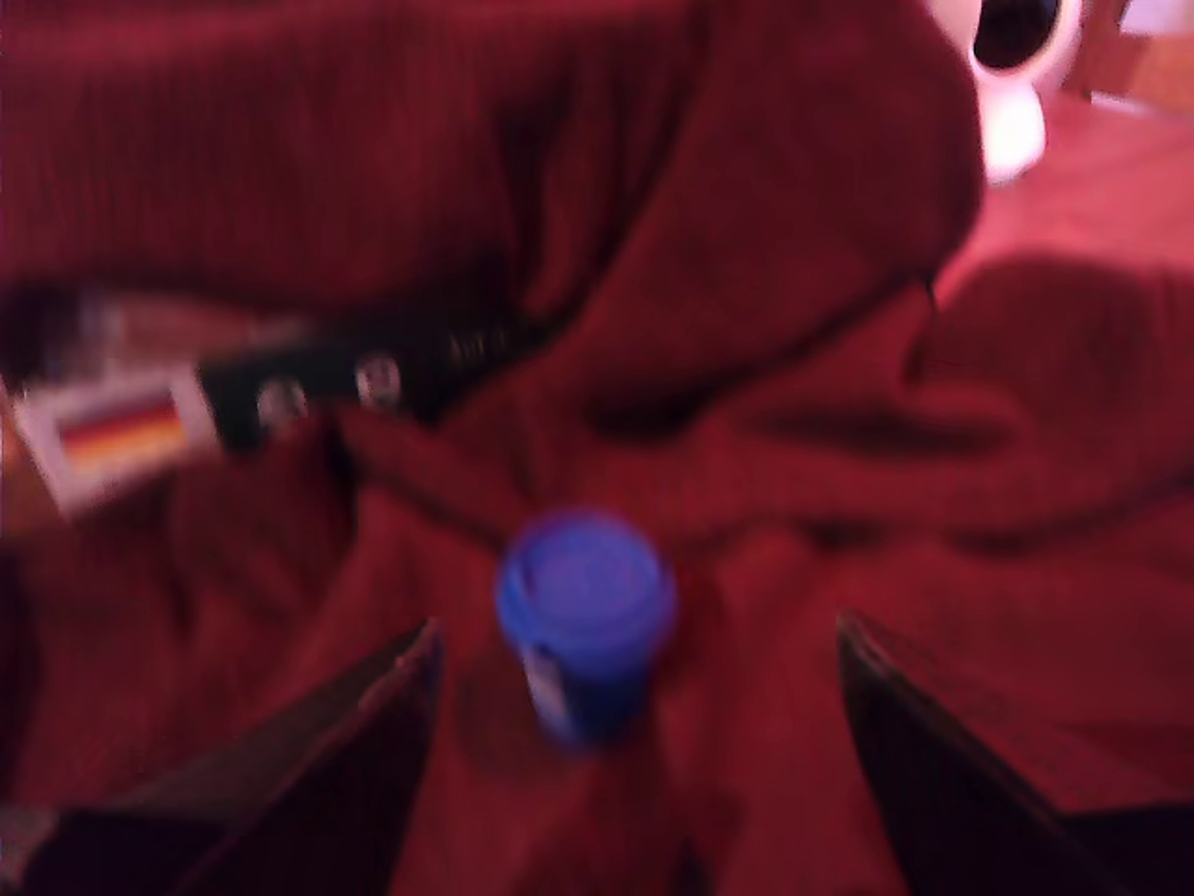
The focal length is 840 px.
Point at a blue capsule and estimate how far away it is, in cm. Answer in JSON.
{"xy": [581, 620], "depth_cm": 15.9}
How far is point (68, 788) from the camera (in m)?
0.165
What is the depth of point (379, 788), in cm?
10.3
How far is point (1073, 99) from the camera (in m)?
0.582
